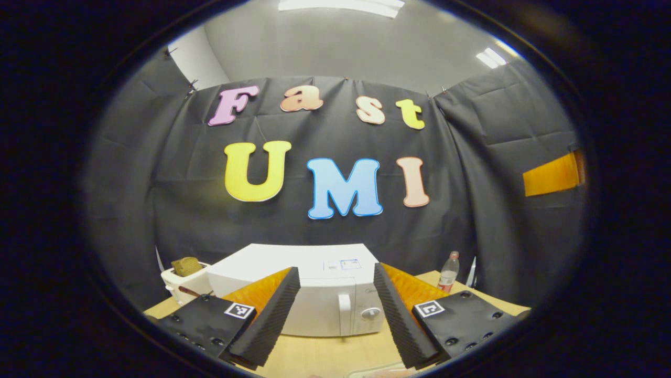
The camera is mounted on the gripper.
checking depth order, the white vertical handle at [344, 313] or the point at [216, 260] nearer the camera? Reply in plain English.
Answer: Out of the white vertical handle at [344, 313] and the point at [216, 260], closest to the camera is the white vertical handle at [344, 313].
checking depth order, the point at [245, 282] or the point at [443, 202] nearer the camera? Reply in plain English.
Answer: Out of the point at [245, 282] and the point at [443, 202], closest to the camera is the point at [245, 282].
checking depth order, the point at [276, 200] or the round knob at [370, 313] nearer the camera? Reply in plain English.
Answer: Out of the point at [276, 200] and the round knob at [370, 313], closest to the camera is the round knob at [370, 313].
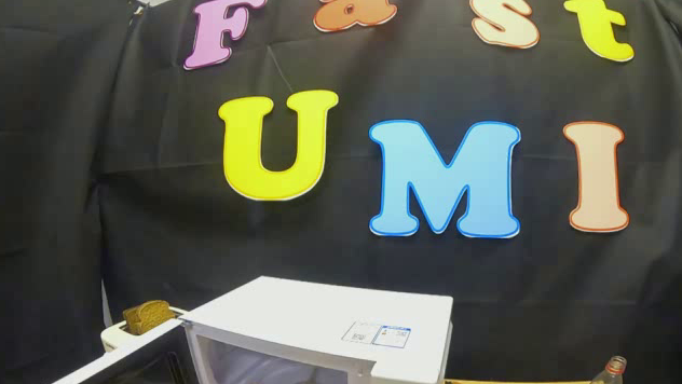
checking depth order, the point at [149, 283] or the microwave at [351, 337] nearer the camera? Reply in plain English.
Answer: Out of the point at [149, 283] and the microwave at [351, 337], closest to the camera is the microwave at [351, 337].
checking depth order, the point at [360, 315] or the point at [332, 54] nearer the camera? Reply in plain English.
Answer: Out of the point at [360, 315] and the point at [332, 54], closest to the camera is the point at [360, 315].
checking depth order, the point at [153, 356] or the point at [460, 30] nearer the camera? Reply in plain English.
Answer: Out of the point at [153, 356] and the point at [460, 30], closest to the camera is the point at [153, 356].
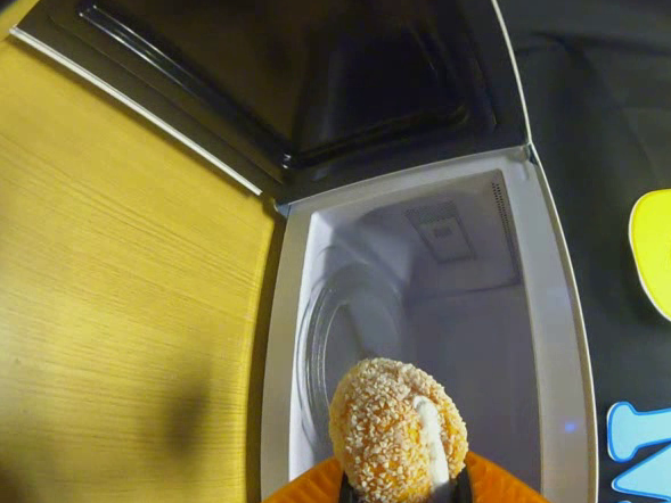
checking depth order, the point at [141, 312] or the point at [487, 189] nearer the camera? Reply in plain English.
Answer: Out of the point at [141, 312] and the point at [487, 189], closest to the camera is the point at [141, 312].
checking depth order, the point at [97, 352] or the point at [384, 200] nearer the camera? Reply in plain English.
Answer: Out of the point at [97, 352] and the point at [384, 200], closest to the camera is the point at [97, 352].
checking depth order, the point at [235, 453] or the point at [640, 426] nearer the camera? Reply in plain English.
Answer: Out of the point at [235, 453] and the point at [640, 426], closest to the camera is the point at [235, 453].
